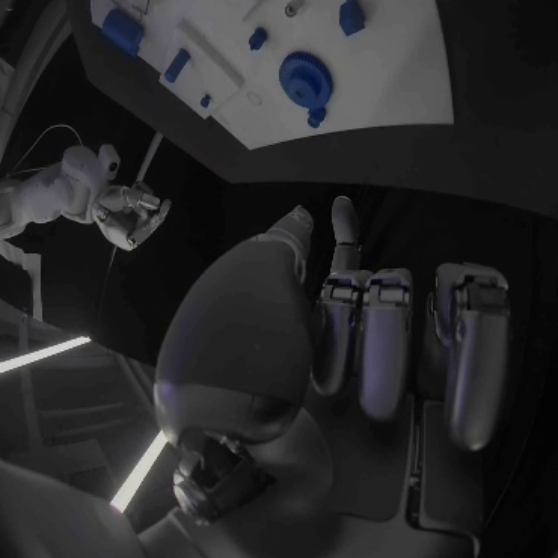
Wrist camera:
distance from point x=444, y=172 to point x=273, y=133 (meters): 0.268
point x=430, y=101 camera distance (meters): 0.122
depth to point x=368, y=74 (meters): 0.137
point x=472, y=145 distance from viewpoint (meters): 0.128
